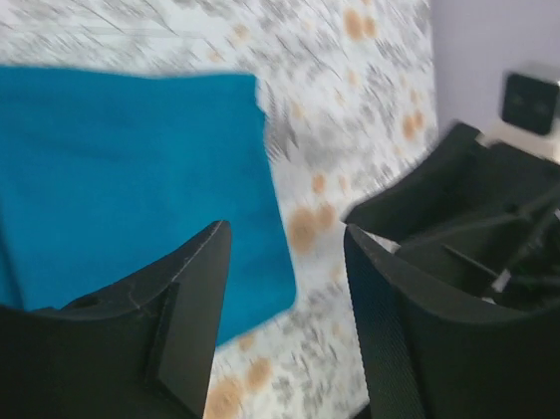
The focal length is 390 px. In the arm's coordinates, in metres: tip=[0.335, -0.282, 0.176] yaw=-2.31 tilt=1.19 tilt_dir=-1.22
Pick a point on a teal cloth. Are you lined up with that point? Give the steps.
Teal cloth: at (103, 168)
Spot straight below the gripper: (113, 225)
Gap right in the image ≈ -0.008 m
Gap up in the image ≈ 0.034 m
Image right, in the arm's axes = (cos(yaw), sin(yaw)) = (cos(-2.31), sin(-2.31)) = (-0.674, -0.739)
Image up, in the arm's axes = (-sin(yaw), cos(yaw)) = (0.739, -0.674)
Move = gap right × image right + gap up × image up = -0.008 × (-0.674, -0.739) + 0.034 × (0.739, -0.674) = (0.031, -0.017) m
Target = tip + move = (0.335, -0.282) + (0.031, -0.017) = (0.366, -0.299) m
Distance to move = √(0.031² + (-0.017)²) = 0.035 m
Lined up (within 0.02 m)? 0.035 ≥ 0.02, so no
